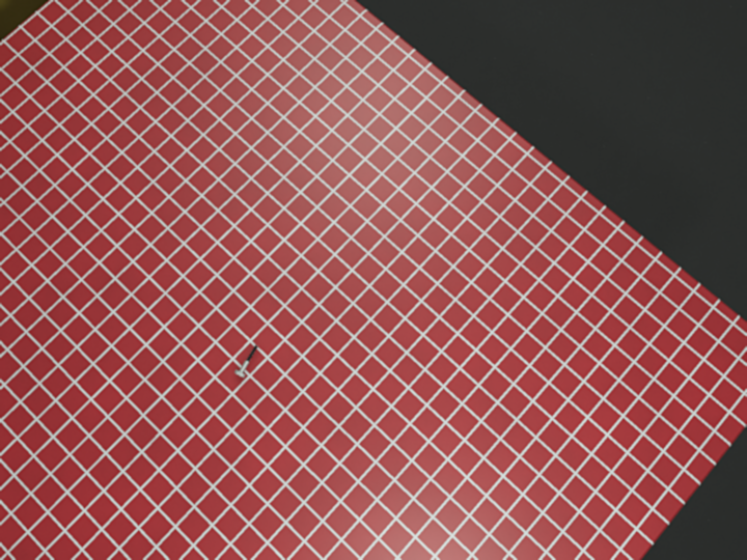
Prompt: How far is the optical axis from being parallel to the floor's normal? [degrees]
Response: 13

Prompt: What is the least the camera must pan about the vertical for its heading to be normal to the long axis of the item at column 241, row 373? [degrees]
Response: 61

